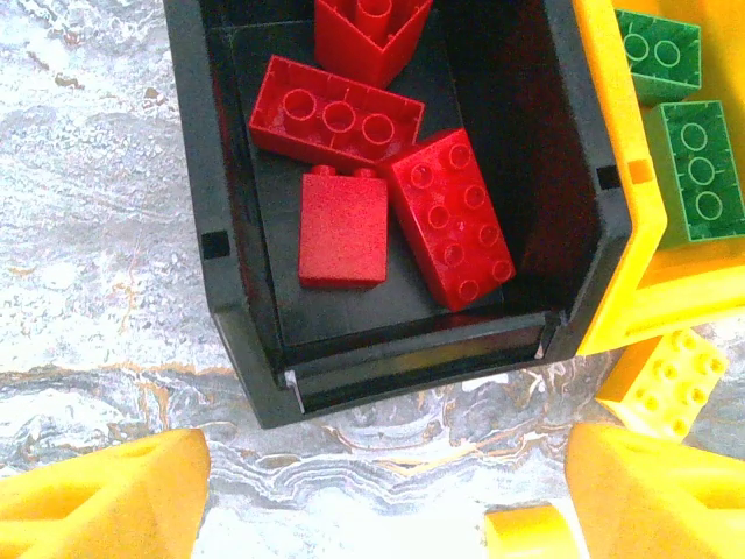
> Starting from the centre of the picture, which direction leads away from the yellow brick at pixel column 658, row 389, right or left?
left
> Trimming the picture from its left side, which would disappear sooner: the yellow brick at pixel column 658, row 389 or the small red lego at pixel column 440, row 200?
the small red lego
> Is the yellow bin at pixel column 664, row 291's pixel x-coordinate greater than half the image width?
yes
